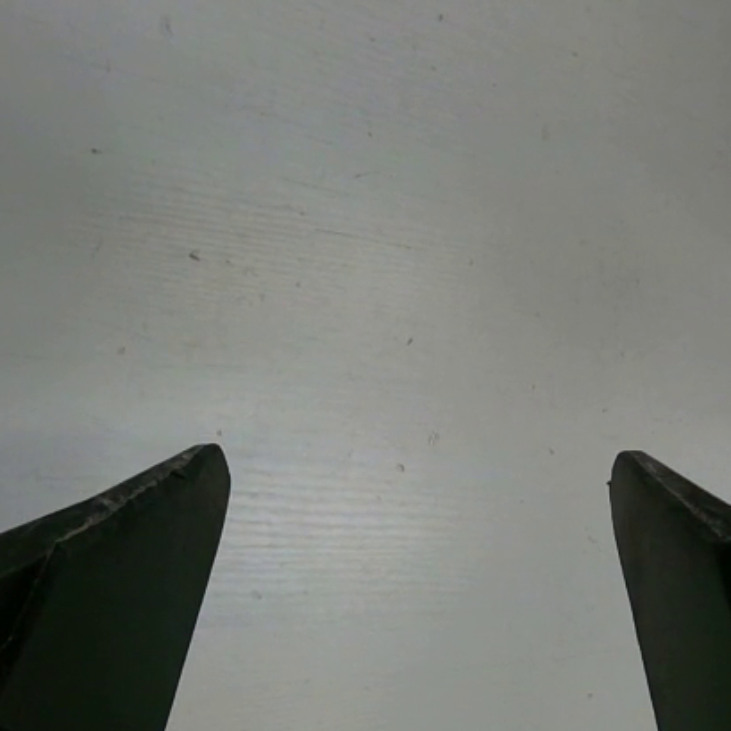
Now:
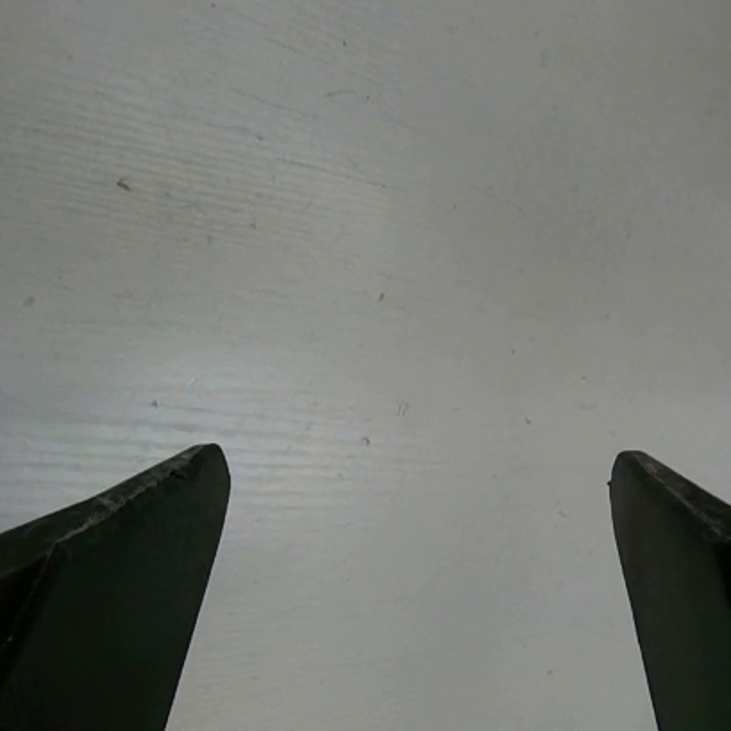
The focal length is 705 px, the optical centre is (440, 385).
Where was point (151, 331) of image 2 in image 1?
[215, 373]
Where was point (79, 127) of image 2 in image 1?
[160, 214]
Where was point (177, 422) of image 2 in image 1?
[238, 449]
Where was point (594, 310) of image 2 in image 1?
[609, 348]
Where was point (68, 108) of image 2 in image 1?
[152, 199]
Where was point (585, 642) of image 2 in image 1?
[624, 667]
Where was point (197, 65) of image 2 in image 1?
[250, 160]
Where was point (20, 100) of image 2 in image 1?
[117, 196]
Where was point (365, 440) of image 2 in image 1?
[400, 467]
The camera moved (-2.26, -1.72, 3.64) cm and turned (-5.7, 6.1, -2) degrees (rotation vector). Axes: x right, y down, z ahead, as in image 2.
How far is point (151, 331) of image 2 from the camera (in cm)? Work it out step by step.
In image 1: (215, 373)
Lens distortion: small
Corrected for the turn = (215, 373) rotated by (5.7, -6.1, 2) degrees = (129, 291)
Shift in y = 291 - 331 = -40 px
Pixels from centre = 291 - 385 = -94 px
Depth = (focal length * move down - pixels from centre * move ahead) / shift = (705 * (-1.72) - (-94) * 3.64) / (-40) = (-1212.6 - (-342.16)) / (-40) = -870.44 / (-40) = 21.8 cm
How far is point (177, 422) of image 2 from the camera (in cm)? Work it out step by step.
In image 1: (238, 449)
Lens distortion: small
Corrected for the turn = (238, 449) rotated by (5.7, -6.1, 2) degrees = (154, 371)
Shift in y = 371 - 422 = -51 px
Pixels from centre = 371 - 385 = -14 px
Depth = (focal length * move down - pixels from centre * move ahead) / shift = (705 * (-1.72) - (-14) * 3.64) / (-51) = (-1212.6 - (-50.96)) / (-51) = -1161.64 / (-51) = 22.8 cm
